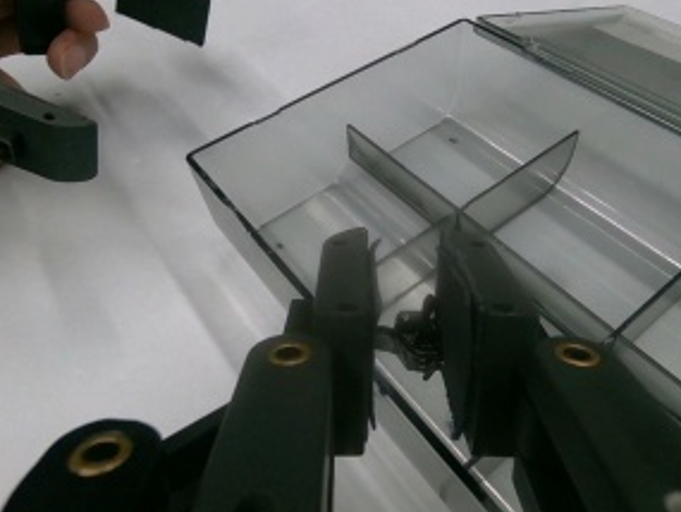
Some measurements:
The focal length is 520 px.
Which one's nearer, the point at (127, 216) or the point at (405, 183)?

It's the point at (405, 183).

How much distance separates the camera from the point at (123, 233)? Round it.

Close to 8 in.

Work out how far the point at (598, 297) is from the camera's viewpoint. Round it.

That's 7 in.

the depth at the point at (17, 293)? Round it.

It's about 8 in away.

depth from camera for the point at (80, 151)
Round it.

Roughly 6 in from the viewpoint.

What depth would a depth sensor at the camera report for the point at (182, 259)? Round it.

Maybe 8 in.

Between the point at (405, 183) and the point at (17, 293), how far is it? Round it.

Approximately 6 in.

